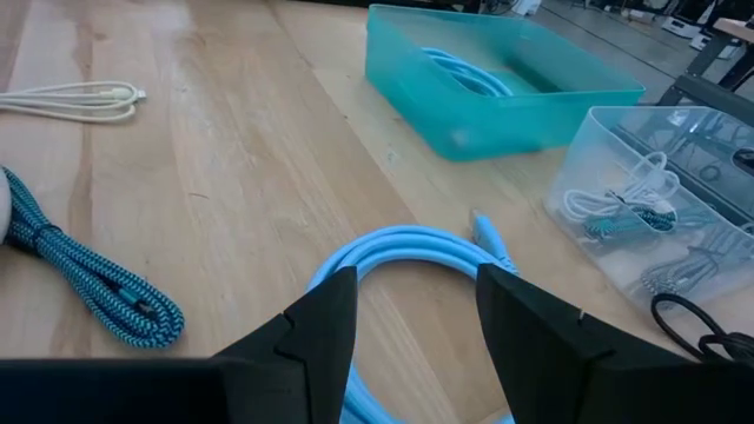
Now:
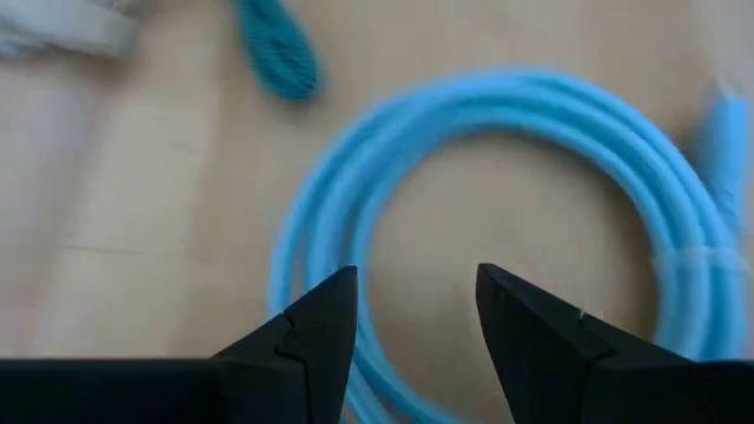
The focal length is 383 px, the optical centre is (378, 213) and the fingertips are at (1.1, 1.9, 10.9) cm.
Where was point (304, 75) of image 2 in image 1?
[164, 327]
